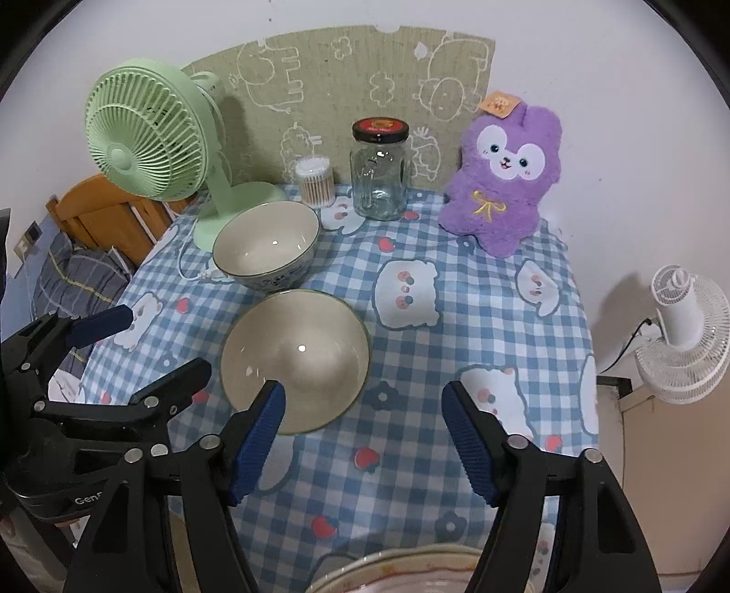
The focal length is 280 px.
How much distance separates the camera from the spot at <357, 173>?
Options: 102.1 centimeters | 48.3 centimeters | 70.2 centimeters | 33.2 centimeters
33.2 centimeters
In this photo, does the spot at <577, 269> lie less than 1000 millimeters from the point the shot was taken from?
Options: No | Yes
Yes
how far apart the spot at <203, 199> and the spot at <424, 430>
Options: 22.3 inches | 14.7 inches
22.3 inches
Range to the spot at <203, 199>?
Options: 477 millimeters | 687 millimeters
477 millimeters
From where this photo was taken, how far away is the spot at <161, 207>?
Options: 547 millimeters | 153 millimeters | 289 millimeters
547 millimeters
